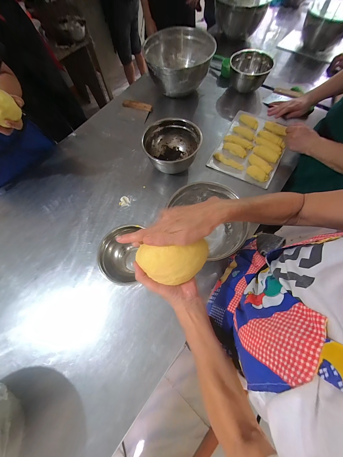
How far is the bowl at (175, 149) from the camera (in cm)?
66.0
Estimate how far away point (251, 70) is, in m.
0.724
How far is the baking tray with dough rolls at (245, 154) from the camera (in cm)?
71.4
